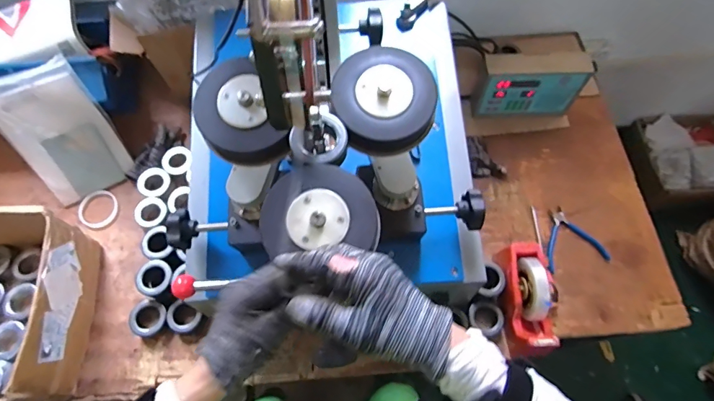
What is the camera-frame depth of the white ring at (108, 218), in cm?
94.1
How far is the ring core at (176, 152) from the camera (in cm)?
94.0
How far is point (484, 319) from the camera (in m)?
0.800
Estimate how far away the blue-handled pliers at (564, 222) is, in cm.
90.2
